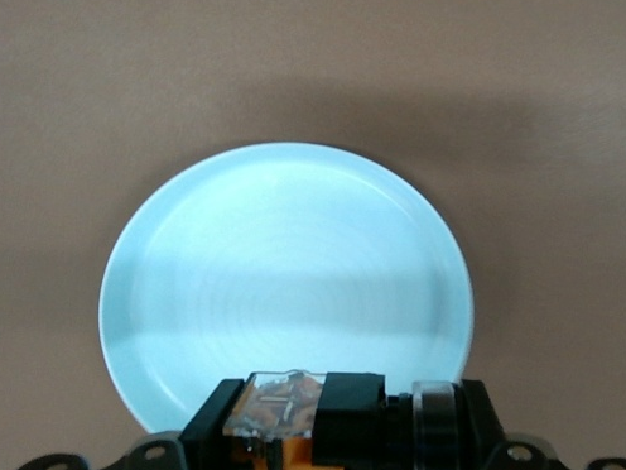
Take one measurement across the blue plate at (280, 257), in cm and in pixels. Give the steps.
Physical size ≈ 17.6 cm
Opposite edges: (100, 306), (457, 247)
Apparent size = √((457 − 100)² + (306 − 247)²) = 362 px
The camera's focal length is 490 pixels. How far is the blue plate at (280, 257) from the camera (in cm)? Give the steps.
Depth = focal length × physical size ÷ apparent size = 490 × 17.6 ÷ 362 = 23.8 cm
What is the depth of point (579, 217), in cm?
27.1
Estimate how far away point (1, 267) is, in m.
0.24
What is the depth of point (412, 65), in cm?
23.9
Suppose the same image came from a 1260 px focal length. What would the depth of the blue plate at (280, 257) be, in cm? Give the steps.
Depth = focal length × physical size ÷ apparent size = 1260 × 17.6 ÷ 362 = 61.3 cm
